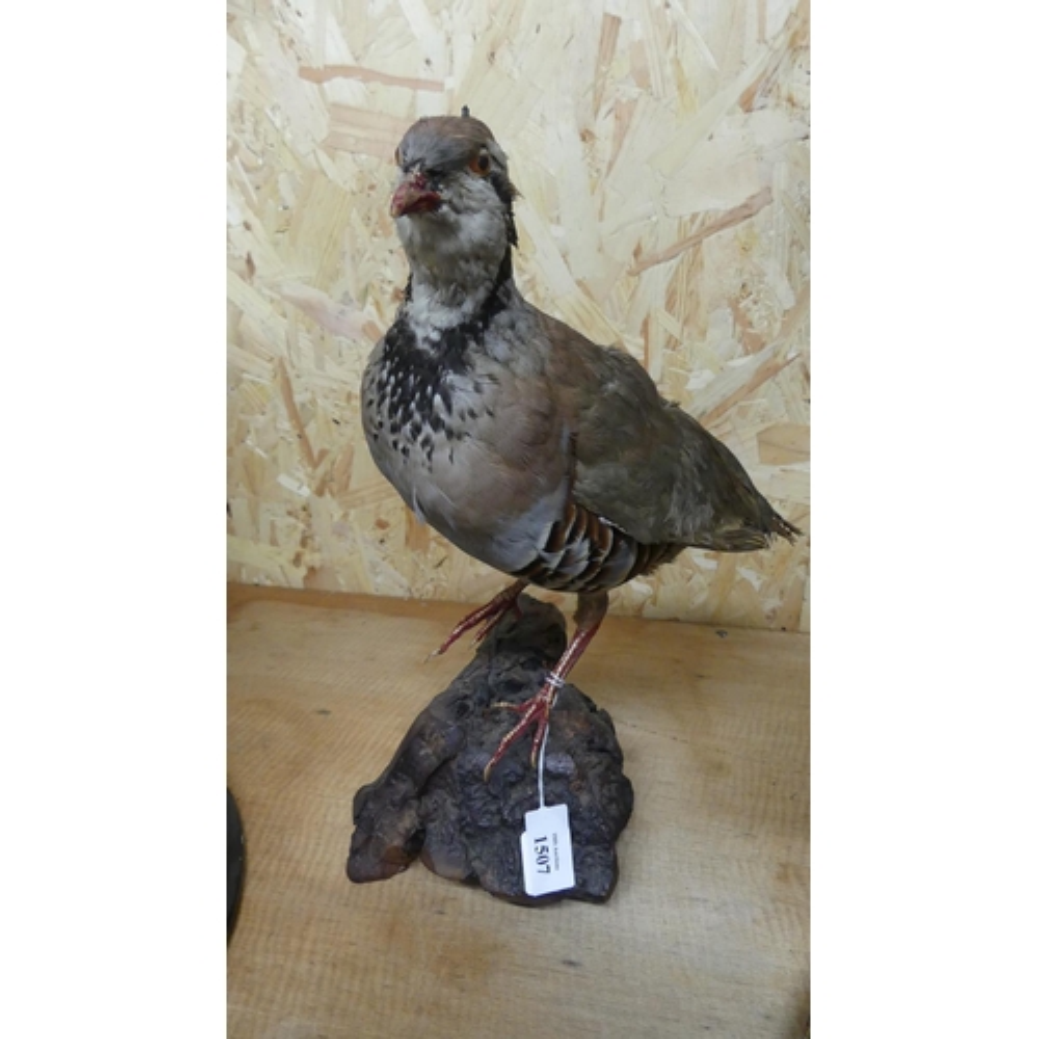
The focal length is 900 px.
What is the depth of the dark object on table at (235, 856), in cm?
43.0
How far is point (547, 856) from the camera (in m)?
0.417
